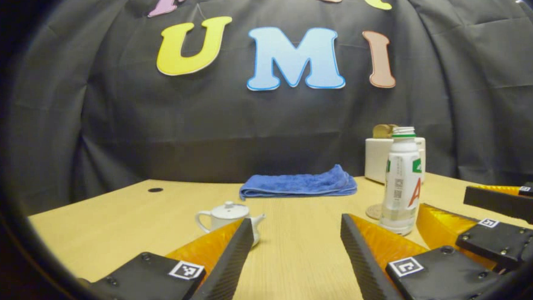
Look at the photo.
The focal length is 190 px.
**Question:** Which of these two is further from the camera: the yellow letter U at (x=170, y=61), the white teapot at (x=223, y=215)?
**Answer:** yellow letter U

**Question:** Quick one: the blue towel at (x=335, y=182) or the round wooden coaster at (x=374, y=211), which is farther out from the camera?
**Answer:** blue towel

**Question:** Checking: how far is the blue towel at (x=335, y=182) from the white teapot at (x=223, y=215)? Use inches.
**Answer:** 16

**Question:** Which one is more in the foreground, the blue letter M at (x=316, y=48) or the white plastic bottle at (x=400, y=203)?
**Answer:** white plastic bottle

